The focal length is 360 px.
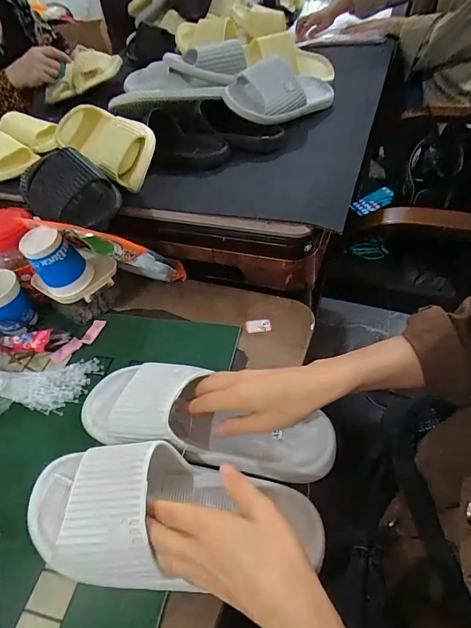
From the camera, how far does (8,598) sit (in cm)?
33.3

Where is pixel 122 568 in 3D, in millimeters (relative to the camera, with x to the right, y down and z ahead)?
(-96, 215, 306)

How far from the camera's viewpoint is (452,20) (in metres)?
0.973

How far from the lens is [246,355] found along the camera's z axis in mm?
500

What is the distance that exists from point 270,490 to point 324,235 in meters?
0.346

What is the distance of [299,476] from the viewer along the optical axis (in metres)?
0.367

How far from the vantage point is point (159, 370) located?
425mm

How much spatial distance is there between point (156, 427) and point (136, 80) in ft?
2.467

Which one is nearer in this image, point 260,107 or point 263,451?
point 263,451

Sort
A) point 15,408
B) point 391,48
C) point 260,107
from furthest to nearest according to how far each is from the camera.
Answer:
point 391,48
point 260,107
point 15,408

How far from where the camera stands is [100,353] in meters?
0.525

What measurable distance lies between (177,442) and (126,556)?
0.101m

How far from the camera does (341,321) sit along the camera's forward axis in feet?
4.784

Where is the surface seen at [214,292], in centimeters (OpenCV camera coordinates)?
(-3.5, -3.6, 59.9)

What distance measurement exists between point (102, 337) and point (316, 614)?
42.9 cm

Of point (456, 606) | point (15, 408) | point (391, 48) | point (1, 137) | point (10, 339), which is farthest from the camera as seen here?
point (391, 48)

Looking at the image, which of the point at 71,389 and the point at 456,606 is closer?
the point at 456,606

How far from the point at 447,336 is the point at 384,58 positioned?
0.978m

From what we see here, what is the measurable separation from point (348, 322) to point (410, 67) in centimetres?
86.9

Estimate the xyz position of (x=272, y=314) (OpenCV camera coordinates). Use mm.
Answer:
(57, 0, 554)

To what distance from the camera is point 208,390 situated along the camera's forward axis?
1.278 feet

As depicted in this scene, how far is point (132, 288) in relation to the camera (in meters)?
0.619
